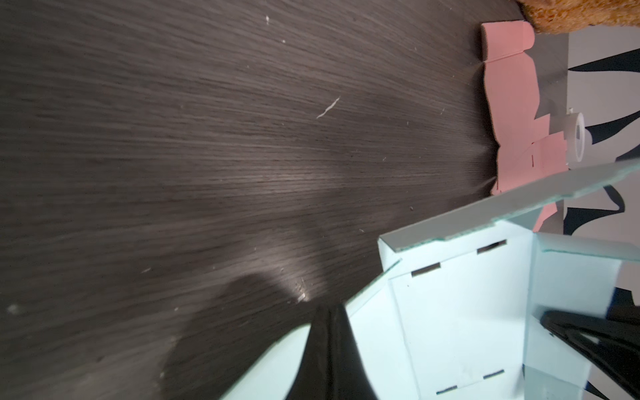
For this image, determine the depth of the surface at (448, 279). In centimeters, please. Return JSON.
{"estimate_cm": 15.2}
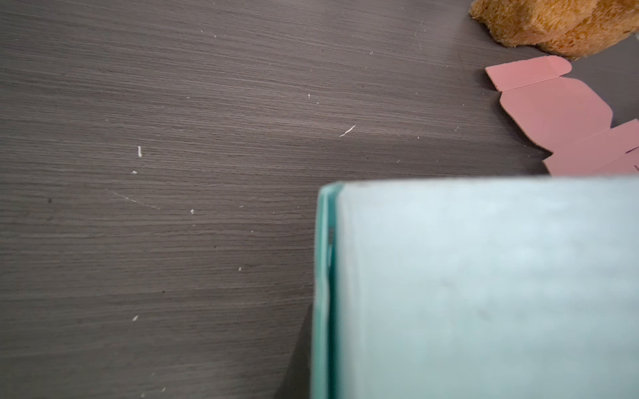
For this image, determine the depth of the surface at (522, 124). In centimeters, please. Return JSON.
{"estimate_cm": 28.1}
